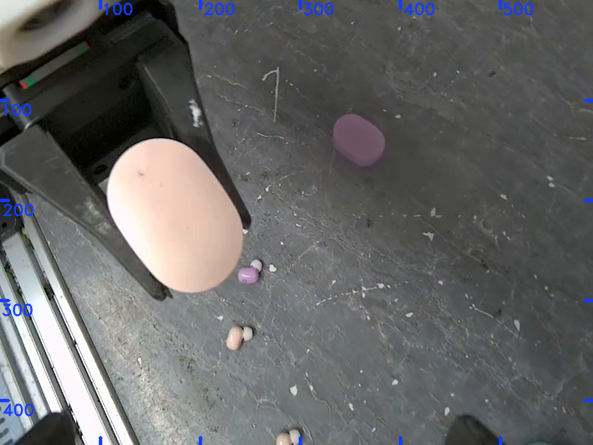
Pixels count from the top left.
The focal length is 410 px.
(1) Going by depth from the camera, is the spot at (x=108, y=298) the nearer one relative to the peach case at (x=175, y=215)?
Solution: no
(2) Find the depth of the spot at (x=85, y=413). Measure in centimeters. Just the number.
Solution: 40.4
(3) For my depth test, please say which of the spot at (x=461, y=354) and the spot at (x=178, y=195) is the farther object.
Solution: spot at (x=461, y=354)
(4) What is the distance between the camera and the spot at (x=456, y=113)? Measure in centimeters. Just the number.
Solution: 48.1
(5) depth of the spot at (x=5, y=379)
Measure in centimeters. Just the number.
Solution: 41.0
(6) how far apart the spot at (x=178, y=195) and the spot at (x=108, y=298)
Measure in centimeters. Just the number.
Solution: 33.0
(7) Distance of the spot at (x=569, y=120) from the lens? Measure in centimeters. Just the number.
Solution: 47.9
